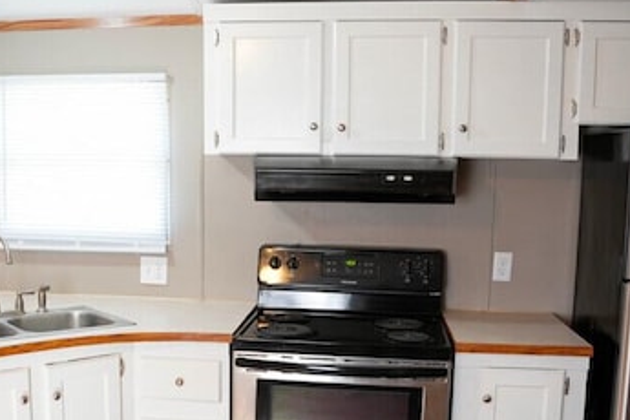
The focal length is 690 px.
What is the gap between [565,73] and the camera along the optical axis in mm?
2687

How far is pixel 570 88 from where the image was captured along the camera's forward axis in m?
2.69

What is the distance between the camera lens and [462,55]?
2.69 meters

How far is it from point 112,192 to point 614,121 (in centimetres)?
204

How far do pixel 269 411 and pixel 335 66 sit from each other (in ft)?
4.29

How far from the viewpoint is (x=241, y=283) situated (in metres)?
3.07

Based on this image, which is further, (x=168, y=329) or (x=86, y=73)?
(x=86, y=73)

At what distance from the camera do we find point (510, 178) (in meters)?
3.02

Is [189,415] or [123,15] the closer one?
[189,415]

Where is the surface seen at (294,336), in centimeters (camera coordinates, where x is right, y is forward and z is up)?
(-7, 247, -46)

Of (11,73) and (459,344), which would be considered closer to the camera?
(459,344)

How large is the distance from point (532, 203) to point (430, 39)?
838 millimetres

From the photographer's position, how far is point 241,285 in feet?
10.1

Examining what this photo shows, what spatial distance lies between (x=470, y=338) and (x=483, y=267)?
0.56 metres

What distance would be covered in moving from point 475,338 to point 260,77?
1.26 m

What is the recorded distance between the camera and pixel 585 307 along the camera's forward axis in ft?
9.22

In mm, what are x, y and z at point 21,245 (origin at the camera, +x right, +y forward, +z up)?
(-1371, 3111, -163)

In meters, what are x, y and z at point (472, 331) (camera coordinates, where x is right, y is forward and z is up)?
(0.59, 2.66, -0.46)

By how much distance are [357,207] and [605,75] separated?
104cm

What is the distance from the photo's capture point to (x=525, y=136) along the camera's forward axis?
269 cm

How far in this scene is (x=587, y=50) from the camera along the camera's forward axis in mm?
2680
